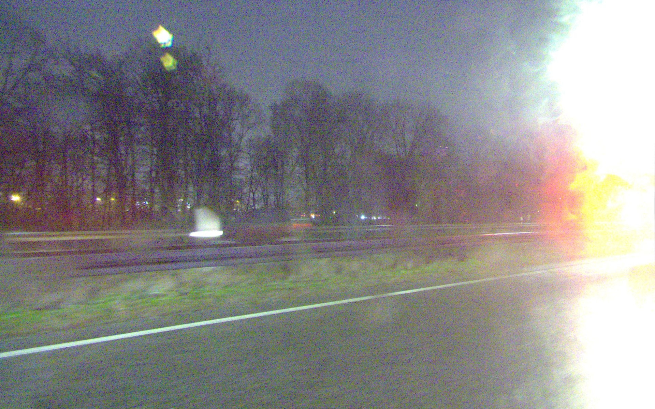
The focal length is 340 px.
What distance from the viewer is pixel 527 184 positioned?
58.7 m

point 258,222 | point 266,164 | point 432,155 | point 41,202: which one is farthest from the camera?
point 432,155

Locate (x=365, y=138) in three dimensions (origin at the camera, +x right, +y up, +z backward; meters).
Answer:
(2.74, 5.02, -25.75)

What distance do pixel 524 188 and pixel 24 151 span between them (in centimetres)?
6447

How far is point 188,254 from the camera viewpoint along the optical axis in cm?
551

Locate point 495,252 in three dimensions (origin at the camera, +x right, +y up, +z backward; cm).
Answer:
(476, -126, -964)

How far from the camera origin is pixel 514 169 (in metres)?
56.7

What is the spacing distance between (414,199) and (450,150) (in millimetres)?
4596

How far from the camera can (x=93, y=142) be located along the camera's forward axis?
33.2m

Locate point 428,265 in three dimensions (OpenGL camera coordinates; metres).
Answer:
(2.33, -1.32, -7.92)

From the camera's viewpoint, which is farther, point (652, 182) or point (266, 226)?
point (266, 226)

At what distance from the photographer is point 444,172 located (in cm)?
2585

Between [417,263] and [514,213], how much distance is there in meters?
30.9

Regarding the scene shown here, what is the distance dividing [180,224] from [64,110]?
21.3 metres

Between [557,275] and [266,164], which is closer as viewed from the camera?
[557,275]

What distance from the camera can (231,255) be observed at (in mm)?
5864

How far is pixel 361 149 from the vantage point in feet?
83.0

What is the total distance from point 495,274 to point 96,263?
739 centimetres

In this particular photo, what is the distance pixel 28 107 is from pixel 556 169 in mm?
82474

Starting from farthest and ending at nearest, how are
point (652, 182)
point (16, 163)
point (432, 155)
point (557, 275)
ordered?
1. point (432, 155)
2. point (16, 163)
3. point (652, 182)
4. point (557, 275)

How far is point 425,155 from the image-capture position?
2648 cm

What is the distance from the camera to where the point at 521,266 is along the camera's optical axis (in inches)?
328

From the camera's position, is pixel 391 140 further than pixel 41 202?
Yes
